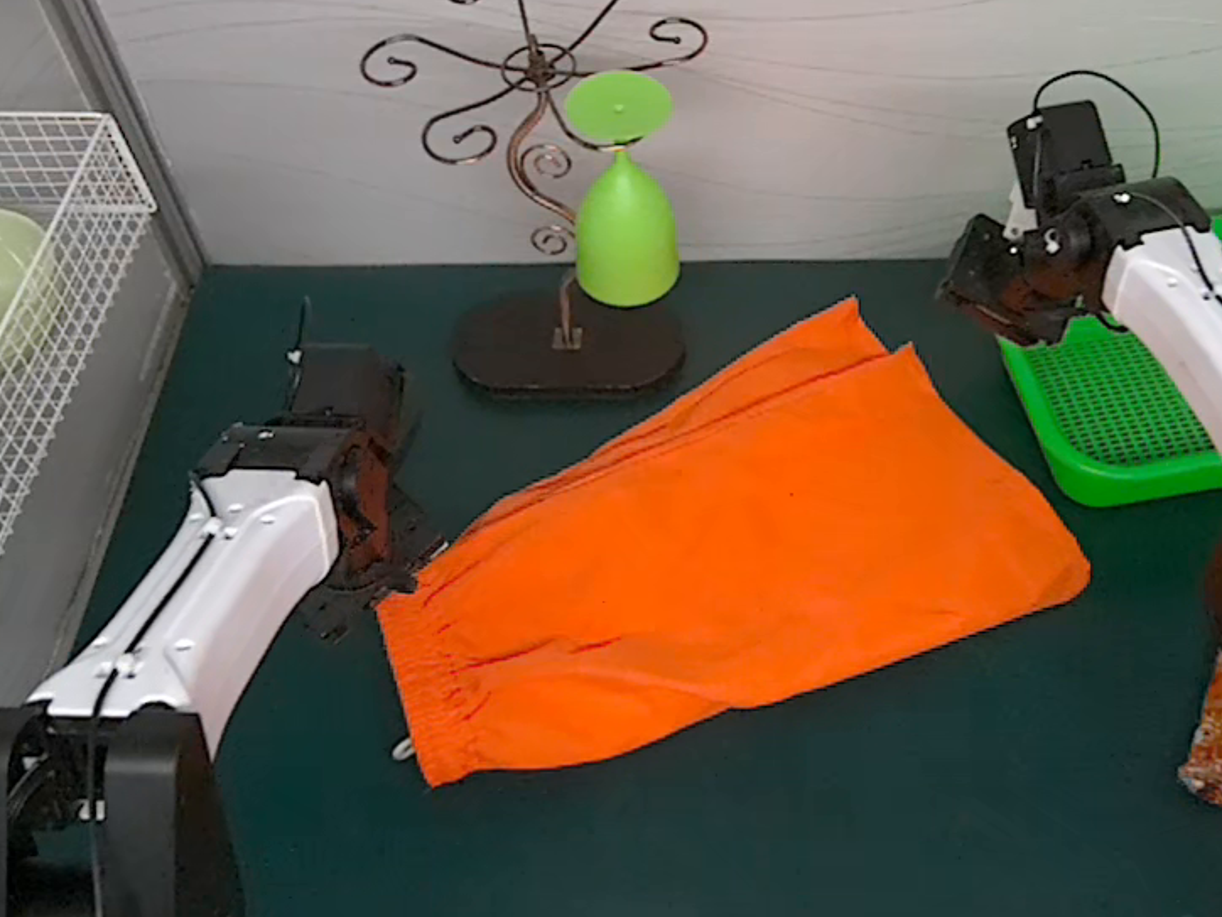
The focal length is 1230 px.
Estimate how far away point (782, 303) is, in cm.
119.0
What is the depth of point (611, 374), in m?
1.12
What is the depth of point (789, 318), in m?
1.17
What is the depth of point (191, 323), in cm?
119.6
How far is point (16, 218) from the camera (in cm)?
72.7
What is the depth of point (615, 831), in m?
0.90
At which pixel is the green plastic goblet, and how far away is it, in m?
(628, 252), 0.940 m
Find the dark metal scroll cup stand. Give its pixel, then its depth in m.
(569, 343), 1.150 m
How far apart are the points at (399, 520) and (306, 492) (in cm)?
21.9
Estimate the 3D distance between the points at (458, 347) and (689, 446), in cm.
25.6
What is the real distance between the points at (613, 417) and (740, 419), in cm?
11.8
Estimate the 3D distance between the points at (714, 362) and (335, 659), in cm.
45.8
